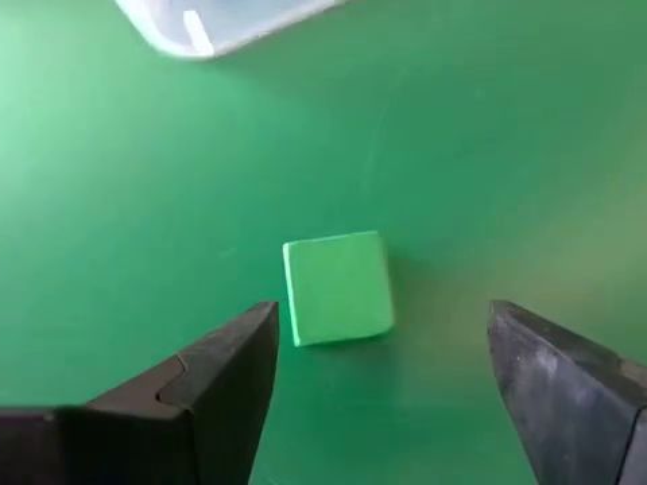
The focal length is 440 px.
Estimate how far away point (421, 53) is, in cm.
17.4
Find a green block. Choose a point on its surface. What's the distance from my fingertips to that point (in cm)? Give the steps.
Where the fingertips would meet: pixel (388, 322), depth ~ 11.0 cm
Green block: pixel (340, 303), depth ~ 12.2 cm
Ahead = object depth - fingertip depth = 12.2 - 11.0 = 1.2 cm
Right of the fingertips ~ -1.2 cm
Down from the fingertips ~ -0.3 cm
Distance = sqrt(ahead**2 + right**2 + down**2) = sqrt(1.2**2 + (-1.2)**2 + (-0.3)**2) = 1.7 cm
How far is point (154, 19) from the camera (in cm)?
16.5
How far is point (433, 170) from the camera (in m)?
0.164
